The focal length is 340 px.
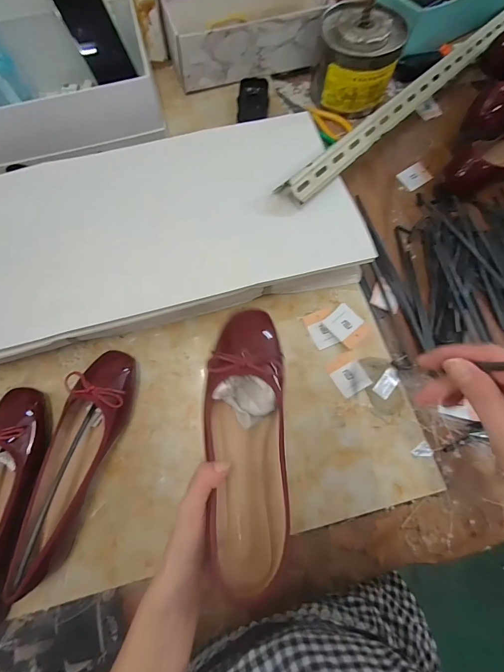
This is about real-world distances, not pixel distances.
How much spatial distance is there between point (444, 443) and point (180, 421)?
32.5 centimetres

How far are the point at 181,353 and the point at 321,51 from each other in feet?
1.780

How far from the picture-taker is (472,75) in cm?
61.7

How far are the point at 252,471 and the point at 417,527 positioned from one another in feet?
0.726

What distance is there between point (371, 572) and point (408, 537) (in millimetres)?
57

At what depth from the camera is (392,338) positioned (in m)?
0.471

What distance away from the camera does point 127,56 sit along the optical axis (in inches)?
21.30

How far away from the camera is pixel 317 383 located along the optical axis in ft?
1.477

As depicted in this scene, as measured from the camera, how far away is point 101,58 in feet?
1.744

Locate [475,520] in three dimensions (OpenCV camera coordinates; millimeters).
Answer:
(252, 208, 412)

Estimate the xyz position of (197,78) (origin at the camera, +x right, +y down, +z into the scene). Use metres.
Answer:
(-0.096, -0.449, 0.573)

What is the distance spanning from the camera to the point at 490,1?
65.5 centimetres

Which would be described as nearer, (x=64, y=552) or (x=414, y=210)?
(x=64, y=552)

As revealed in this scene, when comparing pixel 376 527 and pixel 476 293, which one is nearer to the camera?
pixel 376 527

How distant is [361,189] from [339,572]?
1.735ft

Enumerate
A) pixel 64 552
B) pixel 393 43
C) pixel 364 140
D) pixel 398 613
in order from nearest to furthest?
pixel 64 552 → pixel 398 613 → pixel 364 140 → pixel 393 43

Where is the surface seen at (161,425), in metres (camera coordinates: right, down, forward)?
(-0.115, 0.112, 0.432)

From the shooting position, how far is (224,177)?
1.685 feet

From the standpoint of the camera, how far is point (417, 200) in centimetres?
56.8

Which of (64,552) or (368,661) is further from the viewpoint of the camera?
(64,552)

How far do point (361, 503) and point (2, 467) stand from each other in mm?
423

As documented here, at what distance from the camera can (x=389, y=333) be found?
47.3 cm

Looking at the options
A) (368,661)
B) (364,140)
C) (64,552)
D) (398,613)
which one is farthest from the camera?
(364,140)
